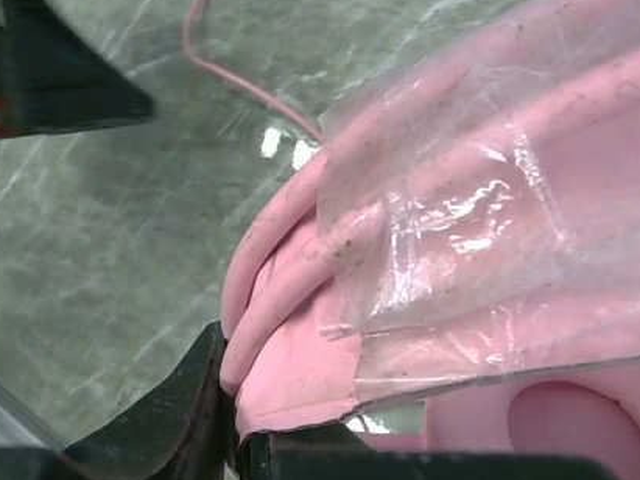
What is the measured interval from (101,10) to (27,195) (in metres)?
0.161

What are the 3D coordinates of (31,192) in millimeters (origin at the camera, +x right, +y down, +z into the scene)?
(-235, -39, 481)

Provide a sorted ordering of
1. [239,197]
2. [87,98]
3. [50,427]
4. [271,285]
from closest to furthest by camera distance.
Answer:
[271,285]
[87,98]
[239,197]
[50,427]

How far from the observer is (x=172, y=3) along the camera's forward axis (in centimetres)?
45.6

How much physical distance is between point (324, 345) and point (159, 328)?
353mm

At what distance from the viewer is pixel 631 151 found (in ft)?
0.239

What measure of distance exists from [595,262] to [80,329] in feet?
1.416

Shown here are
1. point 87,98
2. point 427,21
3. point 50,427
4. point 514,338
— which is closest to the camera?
point 514,338

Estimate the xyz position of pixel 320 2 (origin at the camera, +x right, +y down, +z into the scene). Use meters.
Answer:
(-0.001, -0.157, 0.410)

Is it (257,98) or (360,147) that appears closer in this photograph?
(360,147)

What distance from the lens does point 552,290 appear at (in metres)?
0.073

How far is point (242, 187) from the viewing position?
41.0 centimetres

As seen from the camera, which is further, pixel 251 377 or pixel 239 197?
pixel 239 197

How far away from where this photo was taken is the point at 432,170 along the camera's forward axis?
0.268 feet

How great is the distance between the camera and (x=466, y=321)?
0.076 meters

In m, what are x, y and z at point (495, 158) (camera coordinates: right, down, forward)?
(0.021, -0.010, 0.077)

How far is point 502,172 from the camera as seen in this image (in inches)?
3.03

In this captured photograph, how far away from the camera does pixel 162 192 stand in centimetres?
43.4

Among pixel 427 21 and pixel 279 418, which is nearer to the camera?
pixel 279 418

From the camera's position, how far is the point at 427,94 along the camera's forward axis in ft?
0.290

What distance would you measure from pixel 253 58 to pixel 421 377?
0.379 meters

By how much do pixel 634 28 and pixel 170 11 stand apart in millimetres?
432
